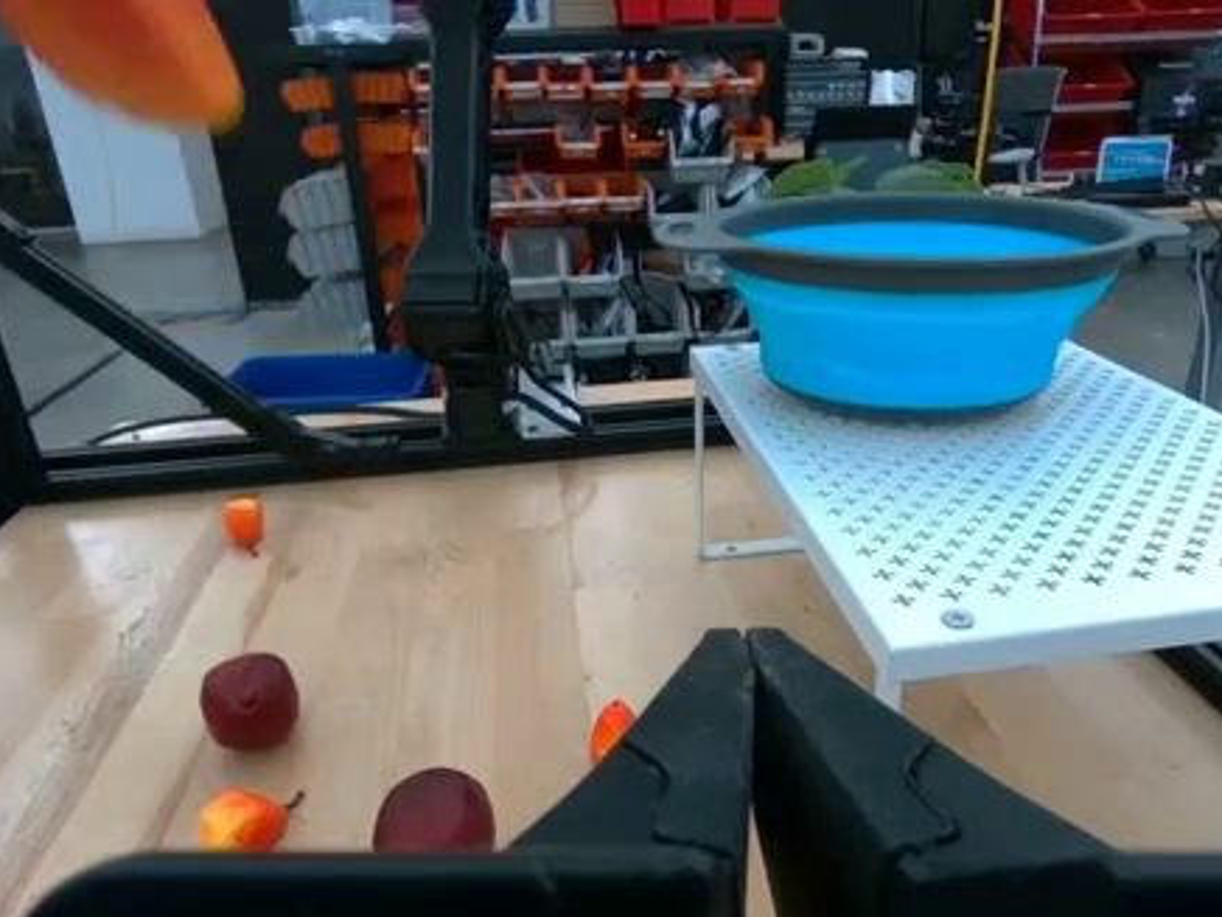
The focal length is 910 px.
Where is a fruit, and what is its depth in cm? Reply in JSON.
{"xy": [250, 688], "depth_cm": 42.5}
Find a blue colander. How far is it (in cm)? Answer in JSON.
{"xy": [917, 293], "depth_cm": 36.2}
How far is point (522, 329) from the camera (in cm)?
75.4
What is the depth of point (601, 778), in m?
0.069
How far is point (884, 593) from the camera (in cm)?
28.8
